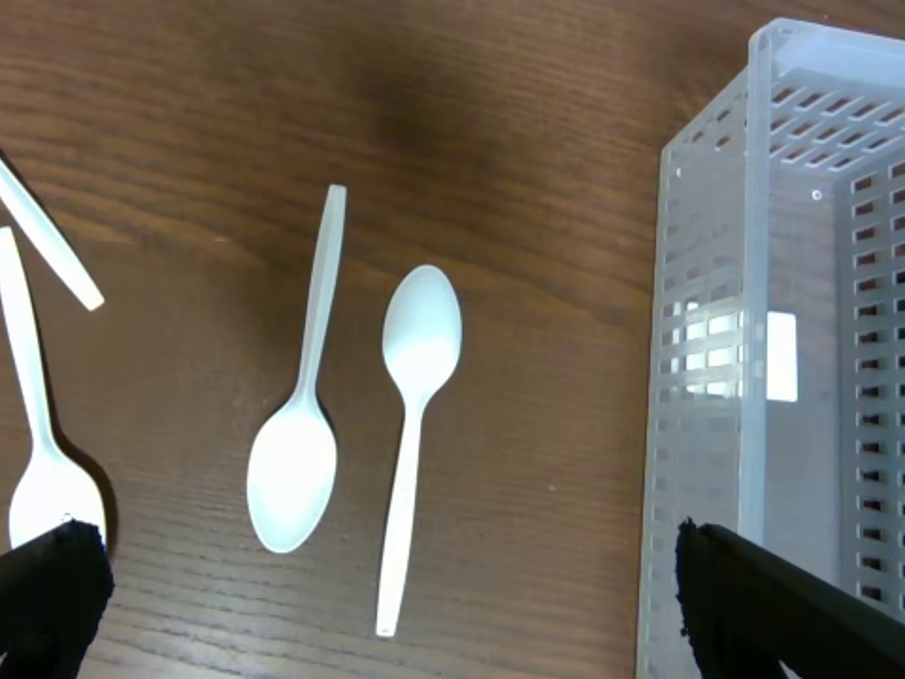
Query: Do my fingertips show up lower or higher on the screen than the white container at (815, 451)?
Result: Lower
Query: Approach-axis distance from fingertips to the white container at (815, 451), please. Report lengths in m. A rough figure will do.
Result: 0.18 m
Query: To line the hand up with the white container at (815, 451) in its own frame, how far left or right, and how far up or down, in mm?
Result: Right 218 mm, down 114 mm
